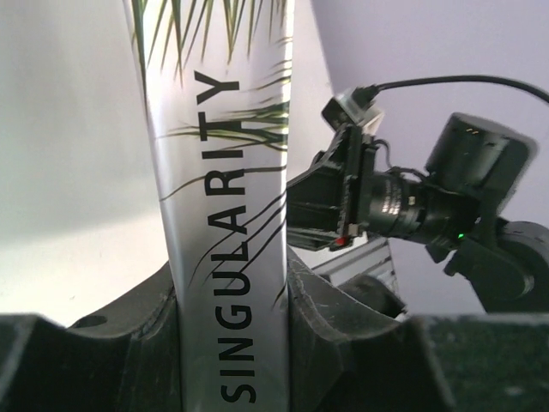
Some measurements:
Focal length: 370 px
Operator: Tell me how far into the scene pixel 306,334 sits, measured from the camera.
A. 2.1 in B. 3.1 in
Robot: B
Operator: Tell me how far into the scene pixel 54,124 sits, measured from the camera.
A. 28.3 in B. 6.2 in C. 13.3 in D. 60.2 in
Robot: C
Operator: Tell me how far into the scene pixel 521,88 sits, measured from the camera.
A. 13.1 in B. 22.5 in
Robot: B
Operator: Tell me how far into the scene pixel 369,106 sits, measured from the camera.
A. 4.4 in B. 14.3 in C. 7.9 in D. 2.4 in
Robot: B
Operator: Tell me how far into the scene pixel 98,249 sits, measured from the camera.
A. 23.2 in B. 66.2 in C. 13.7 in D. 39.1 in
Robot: C
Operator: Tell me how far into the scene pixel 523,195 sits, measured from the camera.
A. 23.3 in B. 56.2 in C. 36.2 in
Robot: A
